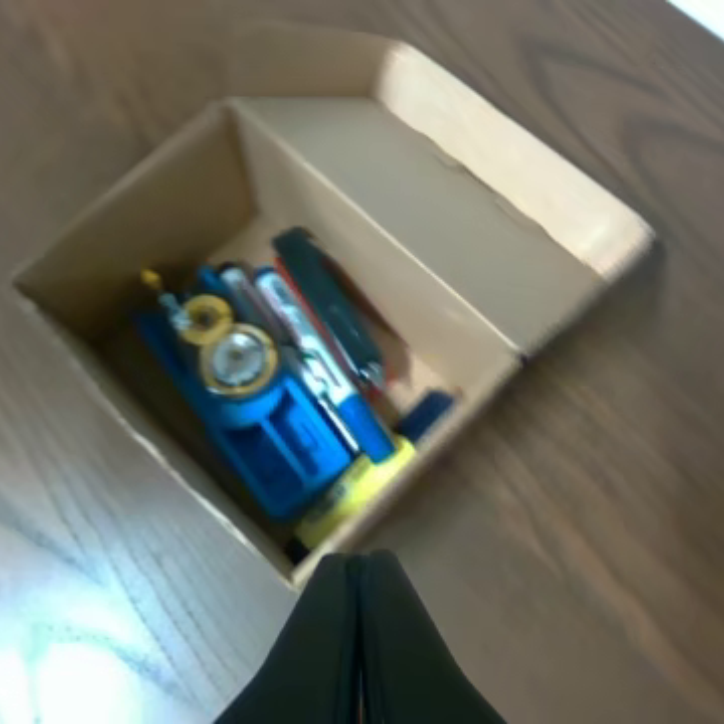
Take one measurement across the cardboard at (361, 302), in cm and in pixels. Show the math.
Real size ~ 19.6 cm
Endpoints: (185, 129), (476, 415)
Size in pixels = sqrt((476 - 185)**2 + (415 - 129)**2) = 408 px
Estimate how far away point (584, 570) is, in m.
0.347
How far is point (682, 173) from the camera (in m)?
0.422
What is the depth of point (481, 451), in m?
0.368
